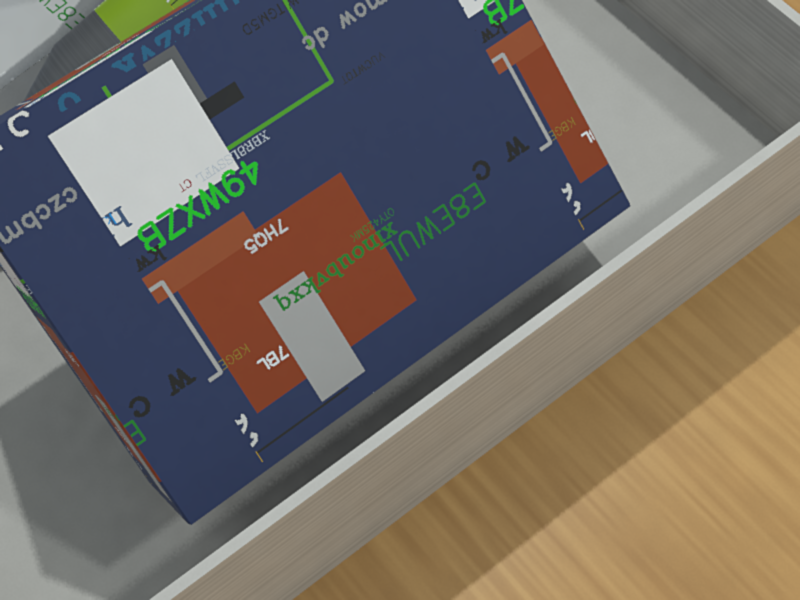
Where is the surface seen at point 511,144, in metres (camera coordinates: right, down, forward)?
(0.043, -0.059, 0.539)

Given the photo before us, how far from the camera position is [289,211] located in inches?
20.05

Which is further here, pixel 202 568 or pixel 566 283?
pixel 566 283

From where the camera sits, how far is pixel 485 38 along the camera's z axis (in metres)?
0.531

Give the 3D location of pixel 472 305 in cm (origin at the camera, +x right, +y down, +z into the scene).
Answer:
(2.8, 0.2, 54.0)

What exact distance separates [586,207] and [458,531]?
0.448 feet

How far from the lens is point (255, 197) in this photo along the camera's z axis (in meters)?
0.504

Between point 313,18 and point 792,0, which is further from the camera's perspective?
point 792,0

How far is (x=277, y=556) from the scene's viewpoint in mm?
506

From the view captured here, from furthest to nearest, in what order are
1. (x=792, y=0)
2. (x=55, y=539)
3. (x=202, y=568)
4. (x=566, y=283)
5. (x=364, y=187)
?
(x=792, y=0), (x=566, y=283), (x=55, y=539), (x=364, y=187), (x=202, y=568)

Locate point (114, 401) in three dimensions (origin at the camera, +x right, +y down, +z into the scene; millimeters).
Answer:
(-99, 35, 493)

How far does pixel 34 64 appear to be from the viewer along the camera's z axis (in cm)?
68.5

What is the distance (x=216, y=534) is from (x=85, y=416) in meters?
0.079

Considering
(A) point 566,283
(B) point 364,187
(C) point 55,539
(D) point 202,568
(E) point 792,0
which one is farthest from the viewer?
(E) point 792,0

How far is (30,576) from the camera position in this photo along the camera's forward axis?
55.6cm

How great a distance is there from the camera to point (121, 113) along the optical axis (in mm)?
484

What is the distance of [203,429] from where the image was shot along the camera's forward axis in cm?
50.6

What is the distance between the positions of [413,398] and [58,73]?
20.3 centimetres

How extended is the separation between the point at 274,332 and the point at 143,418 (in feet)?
0.183

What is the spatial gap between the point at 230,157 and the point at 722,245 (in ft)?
0.688

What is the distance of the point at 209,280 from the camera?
501mm

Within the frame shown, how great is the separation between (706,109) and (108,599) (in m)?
0.338
